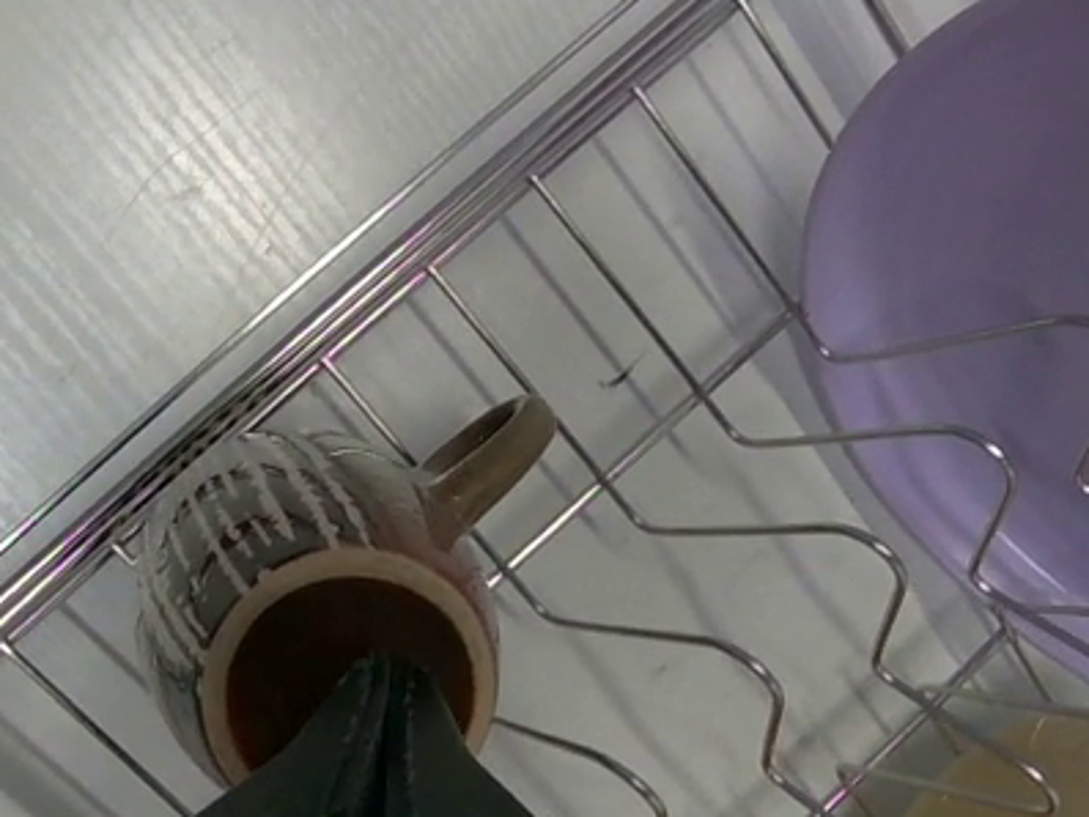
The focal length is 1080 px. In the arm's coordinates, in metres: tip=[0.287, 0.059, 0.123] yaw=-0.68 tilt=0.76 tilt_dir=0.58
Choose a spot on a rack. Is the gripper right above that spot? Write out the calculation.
Rack: pixel (744, 670)
Going straight down, the gripper lands at: (280, 549)
Error right in the image ≈ 0.127 m
Error up in the image ≈ -0.038 m
Image right, in the arm's axes = (cos(yaw), sin(yaw)) = (cos(-0.68), sin(-0.68)) = (0.778, -0.629)
Image up, in the arm's axes = (-sin(yaw), cos(yaw)) = (0.629, 0.778)
Move = error right × image right + error up × image up = 0.127 × (0.778, -0.629) + (-0.038) × (0.629, 0.778) = (0.075, -0.109) m
Goal = tip + move = (0.287, 0.059) + (0.075, -0.109) = (0.362, -0.050) m
Length of the move = √(0.075² + (-0.109)²) = 0.132 m
Lined up (within 0.02 m)? 0.132 ≥ 0.02, so no
